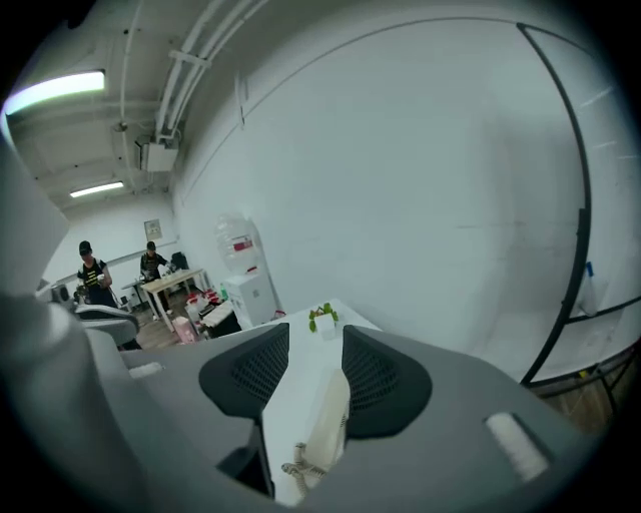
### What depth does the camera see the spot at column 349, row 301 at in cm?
83.7

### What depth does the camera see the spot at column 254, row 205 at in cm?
108.8

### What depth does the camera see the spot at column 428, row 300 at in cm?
58.8

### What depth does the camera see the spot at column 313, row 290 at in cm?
96.8

